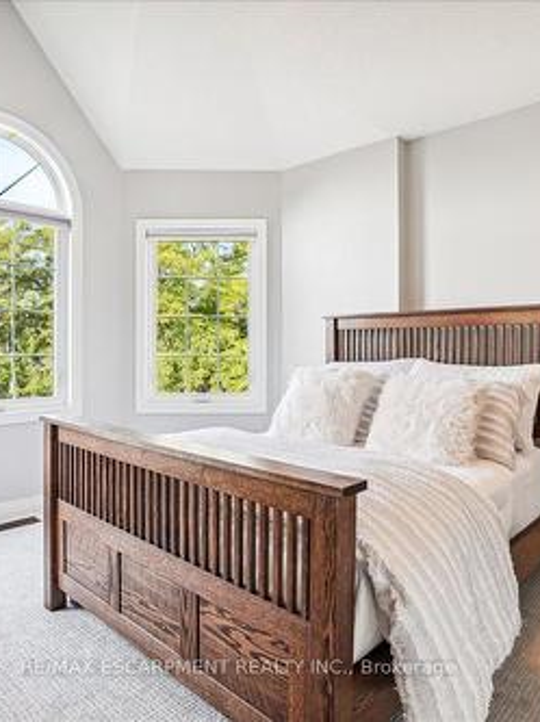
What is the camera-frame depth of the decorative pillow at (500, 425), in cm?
245.9
